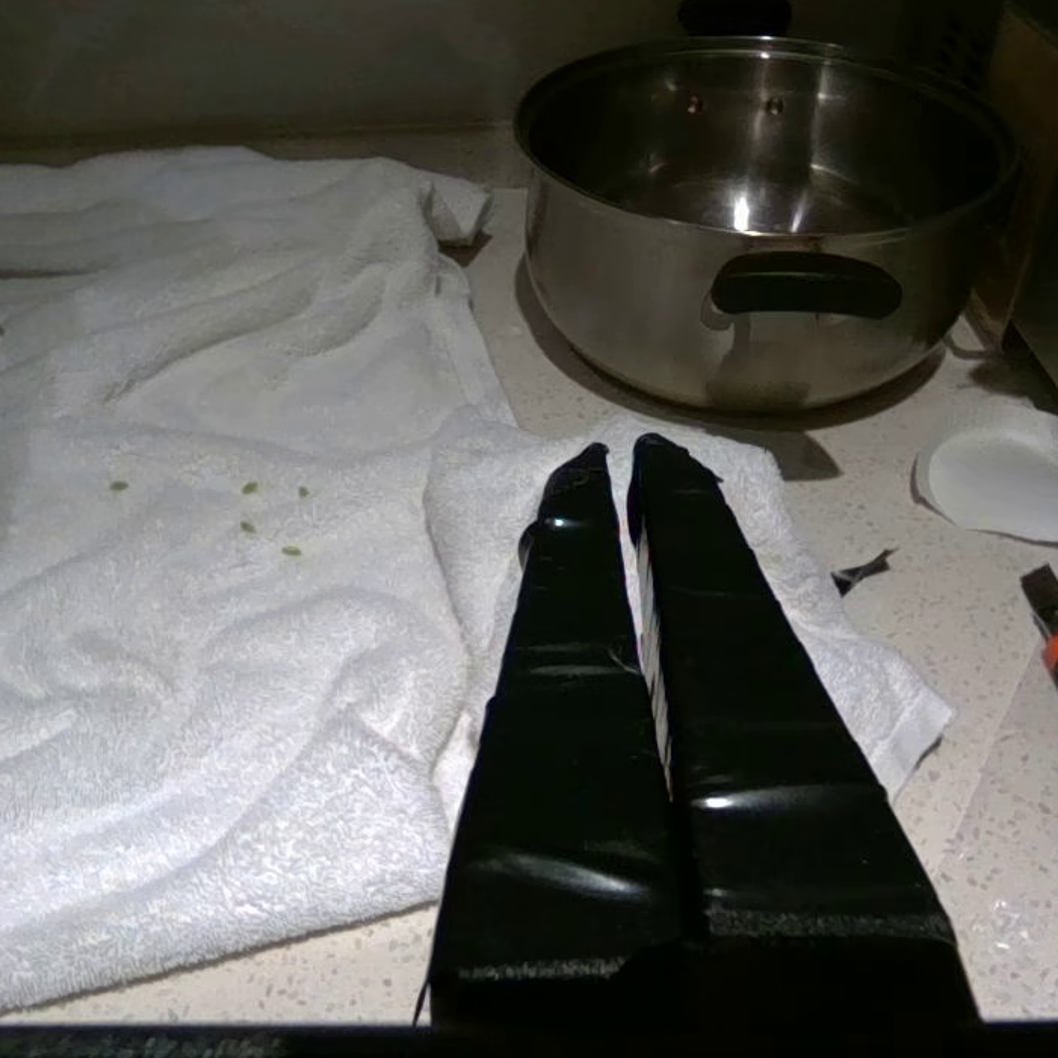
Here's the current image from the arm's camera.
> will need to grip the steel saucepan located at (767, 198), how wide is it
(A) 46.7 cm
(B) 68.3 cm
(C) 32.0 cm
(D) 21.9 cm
D
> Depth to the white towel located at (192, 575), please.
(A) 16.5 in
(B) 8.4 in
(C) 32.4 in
A
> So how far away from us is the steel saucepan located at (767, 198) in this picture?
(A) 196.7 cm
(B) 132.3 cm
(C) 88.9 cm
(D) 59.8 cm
D
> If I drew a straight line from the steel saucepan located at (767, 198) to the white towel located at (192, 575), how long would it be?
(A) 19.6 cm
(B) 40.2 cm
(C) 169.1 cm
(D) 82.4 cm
B
